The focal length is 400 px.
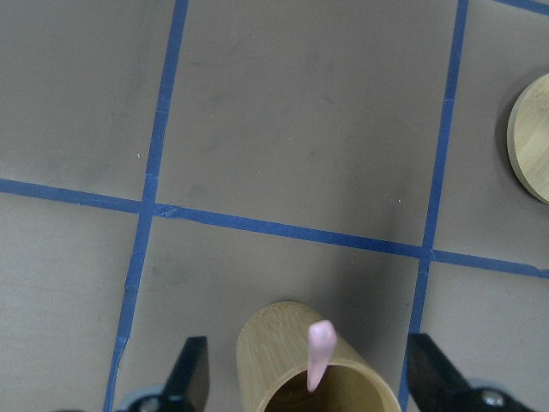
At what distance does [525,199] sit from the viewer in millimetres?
358

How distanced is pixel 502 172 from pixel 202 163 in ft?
0.865

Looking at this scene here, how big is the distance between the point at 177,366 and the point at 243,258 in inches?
7.72

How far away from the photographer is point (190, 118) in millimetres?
316

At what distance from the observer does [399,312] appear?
341 millimetres

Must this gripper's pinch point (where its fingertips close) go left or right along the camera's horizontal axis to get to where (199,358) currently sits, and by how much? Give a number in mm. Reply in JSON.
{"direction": "left", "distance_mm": 38}

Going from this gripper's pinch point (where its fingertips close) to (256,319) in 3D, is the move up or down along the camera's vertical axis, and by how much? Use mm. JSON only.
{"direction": "down", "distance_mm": 31}

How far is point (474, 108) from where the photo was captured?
35.1 cm

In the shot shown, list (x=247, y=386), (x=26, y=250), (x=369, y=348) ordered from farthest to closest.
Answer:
(x=369, y=348)
(x=26, y=250)
(x=247, y=386)

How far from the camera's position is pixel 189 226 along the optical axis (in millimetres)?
316

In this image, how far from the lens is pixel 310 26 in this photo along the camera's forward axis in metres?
0.330

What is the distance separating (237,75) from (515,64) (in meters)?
0.251

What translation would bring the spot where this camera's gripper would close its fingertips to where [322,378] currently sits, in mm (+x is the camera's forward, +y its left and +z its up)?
(142, -22, -73)

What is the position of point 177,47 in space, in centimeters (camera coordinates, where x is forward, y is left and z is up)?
(31.4, 8.1, 12.4)

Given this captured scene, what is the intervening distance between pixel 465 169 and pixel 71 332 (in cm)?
35.1

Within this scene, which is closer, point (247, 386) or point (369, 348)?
point (247, 386)

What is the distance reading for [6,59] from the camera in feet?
0.972

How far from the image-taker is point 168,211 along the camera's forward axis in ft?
1.028

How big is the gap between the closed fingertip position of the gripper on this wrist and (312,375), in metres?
0.045

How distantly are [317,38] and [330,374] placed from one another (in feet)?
0.876

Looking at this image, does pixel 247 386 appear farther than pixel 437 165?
No

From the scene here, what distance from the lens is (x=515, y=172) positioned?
1.149ft

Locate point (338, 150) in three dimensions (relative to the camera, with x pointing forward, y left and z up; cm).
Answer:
(33.3, -4.9, 4.4)

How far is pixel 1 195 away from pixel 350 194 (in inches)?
10.69

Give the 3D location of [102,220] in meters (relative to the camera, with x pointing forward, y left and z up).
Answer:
(0.306, 0.137, -0.013)

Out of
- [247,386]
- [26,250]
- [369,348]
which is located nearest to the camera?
[247,386]

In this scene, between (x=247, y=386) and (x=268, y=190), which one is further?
(x=268, y=190)
